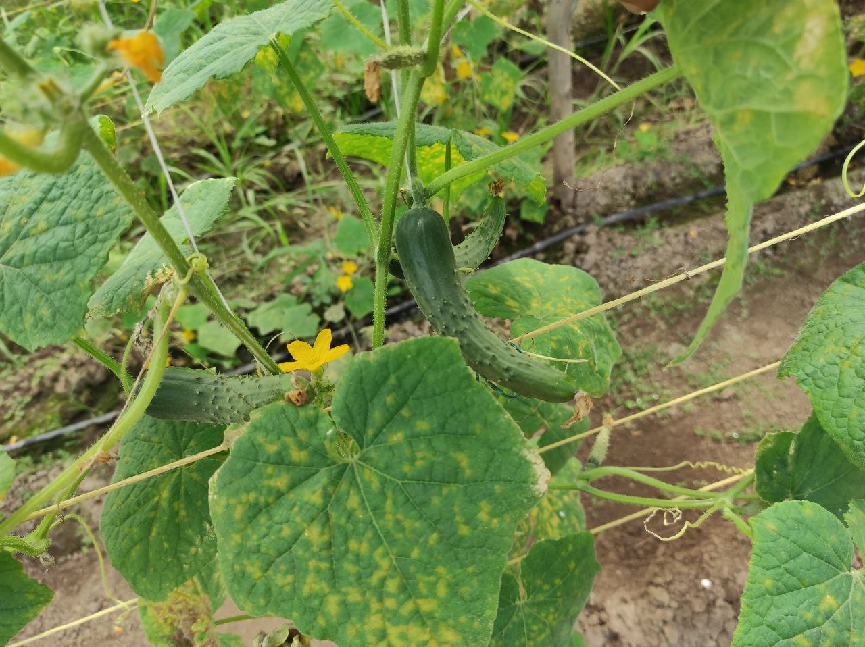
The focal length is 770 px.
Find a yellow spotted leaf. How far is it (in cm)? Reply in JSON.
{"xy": [550, 305], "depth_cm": 51.8}
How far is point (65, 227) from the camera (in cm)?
37.0
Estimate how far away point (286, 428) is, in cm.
36.0
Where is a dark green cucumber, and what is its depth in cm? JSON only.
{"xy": [462, 315], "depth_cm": 39.9}
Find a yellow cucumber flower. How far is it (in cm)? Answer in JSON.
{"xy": [312, 353], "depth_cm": 41.9}
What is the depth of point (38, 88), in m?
0.264
